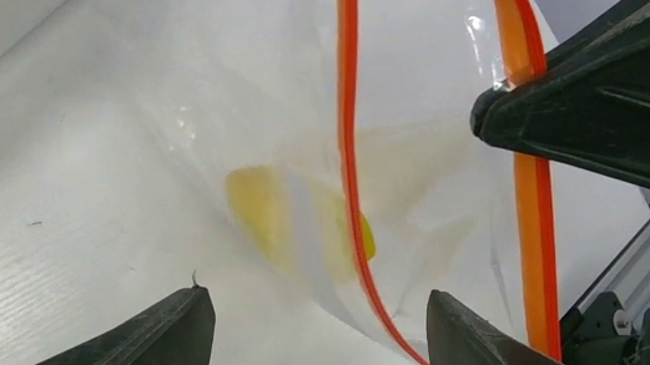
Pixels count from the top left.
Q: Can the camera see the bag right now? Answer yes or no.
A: Yes
